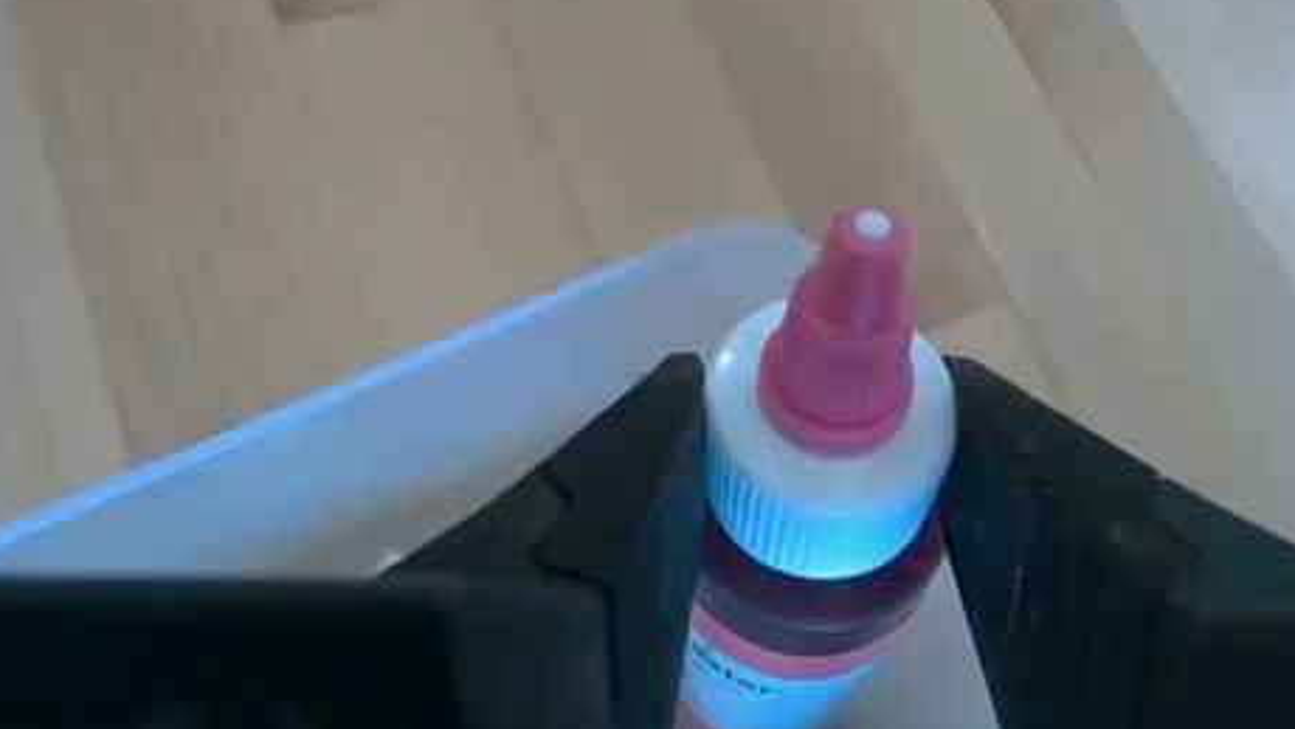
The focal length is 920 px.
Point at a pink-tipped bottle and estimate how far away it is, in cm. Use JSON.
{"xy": [829, 378], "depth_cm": 9.0}
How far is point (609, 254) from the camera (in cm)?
19.8
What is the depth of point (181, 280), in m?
0.169
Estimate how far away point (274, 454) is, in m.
0.162
